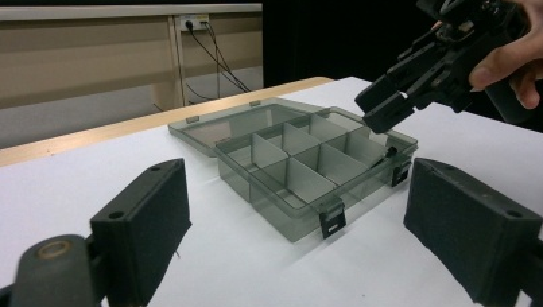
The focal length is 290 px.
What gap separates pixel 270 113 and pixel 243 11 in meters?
1.21

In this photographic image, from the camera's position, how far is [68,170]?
335mm

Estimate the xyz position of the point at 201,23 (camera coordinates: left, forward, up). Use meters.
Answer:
(0.342, 1.430, 0.636)

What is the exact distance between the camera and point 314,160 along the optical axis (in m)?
0.33

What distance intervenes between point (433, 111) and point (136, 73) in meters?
1.34

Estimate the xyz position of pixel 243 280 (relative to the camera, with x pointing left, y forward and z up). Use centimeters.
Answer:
(2.1, 22.0, -9.6)

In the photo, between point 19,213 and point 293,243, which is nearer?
point 293,243

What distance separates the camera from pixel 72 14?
117.7 centimetres

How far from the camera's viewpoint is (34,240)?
247mm

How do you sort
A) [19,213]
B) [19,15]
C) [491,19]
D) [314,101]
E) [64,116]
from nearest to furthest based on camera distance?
[491,19]
[19,213]
[314,101]
[19,15]
[64,116]

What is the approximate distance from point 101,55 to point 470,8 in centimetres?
147.2

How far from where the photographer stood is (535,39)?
20.9 cm

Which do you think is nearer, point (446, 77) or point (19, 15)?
point (446, 77)

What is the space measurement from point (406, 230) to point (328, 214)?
0.275 feet

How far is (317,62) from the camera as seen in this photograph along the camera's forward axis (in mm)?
1165

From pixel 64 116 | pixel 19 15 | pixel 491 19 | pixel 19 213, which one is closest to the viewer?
pixel 491 19

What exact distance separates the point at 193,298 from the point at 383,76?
0.871 ft

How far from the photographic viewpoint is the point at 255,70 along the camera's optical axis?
1698mm

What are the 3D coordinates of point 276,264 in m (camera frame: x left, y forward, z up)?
(-0.004, 0.233, -0.089)

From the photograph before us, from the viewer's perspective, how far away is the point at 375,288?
21.7 centimetres

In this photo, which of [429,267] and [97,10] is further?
[97,10]

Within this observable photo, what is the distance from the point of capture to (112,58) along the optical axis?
52.98 inches

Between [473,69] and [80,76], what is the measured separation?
1.53 m
